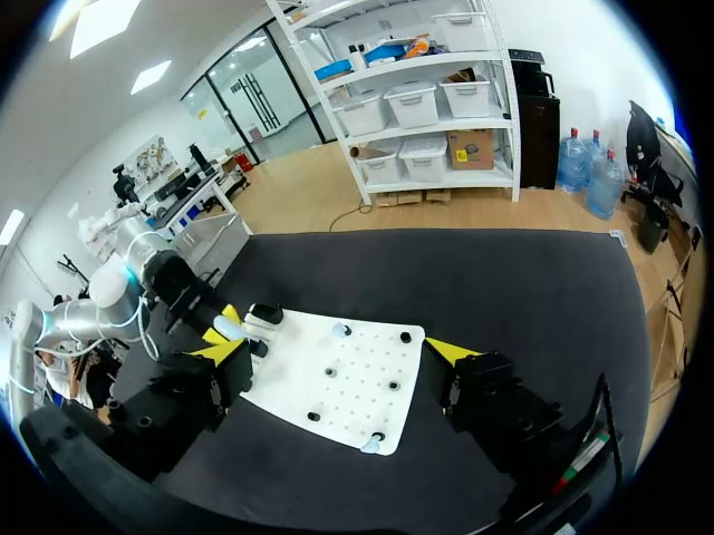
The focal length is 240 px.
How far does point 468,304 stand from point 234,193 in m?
3.886

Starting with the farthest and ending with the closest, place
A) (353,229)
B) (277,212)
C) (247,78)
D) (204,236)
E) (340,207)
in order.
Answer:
1. (247,78)
2. (277,212)
3. (340,207)
4. (353,229)
5. (204,236)

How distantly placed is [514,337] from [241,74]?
168.89 inches

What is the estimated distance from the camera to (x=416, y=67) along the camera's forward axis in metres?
1.182

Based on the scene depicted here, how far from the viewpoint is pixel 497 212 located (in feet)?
4.244

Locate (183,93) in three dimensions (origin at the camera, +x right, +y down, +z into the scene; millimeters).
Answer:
(-3050, -3201, 2847)

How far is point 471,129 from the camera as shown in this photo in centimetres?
115.8

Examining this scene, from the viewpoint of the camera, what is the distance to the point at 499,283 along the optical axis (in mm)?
263

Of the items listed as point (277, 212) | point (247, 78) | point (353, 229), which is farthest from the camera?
point (247, 78)

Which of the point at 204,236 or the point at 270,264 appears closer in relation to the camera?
the point at 270,264

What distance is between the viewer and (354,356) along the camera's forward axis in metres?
0.275

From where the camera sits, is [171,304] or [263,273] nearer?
[171,304]

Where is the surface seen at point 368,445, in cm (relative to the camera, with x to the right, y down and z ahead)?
(2.5, 18.2, 17.8)

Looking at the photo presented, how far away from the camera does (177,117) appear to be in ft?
10.070

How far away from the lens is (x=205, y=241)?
71.7cm

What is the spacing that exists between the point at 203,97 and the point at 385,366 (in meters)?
4.862

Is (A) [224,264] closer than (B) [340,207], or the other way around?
(A) [224,264]

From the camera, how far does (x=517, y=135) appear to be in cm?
96.4

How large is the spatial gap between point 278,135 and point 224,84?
1.434 metres

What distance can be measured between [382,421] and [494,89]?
193.6cm

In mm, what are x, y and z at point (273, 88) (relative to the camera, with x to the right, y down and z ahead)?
(-1060, -2628, 2791)

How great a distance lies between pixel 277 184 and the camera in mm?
2936

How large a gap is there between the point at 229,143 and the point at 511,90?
14.694 ft
